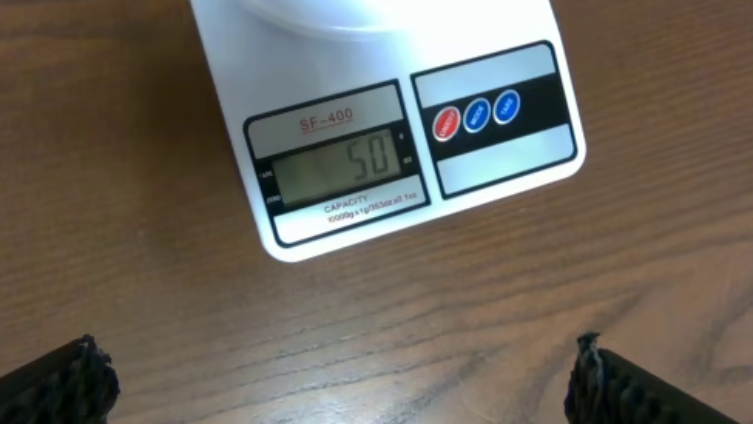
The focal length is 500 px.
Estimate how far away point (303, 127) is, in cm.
20.5
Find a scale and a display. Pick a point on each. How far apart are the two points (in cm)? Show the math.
Scale: pixel (397, 93), depth ~ 21.0 cm
Display: pixel (332, 168), depth ~ 20.7 cm
Gap across the image ~ 4.2 cm
Depth gap = 21.0 - 20.7 = 0.3 cm
Total distance = sqrt(gap across the image**2 + depth gap**2) = sqrt(4.2**2 + 0.3**2) = 4.2 cm
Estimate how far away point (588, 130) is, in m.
0.242
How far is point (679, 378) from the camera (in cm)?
23.7
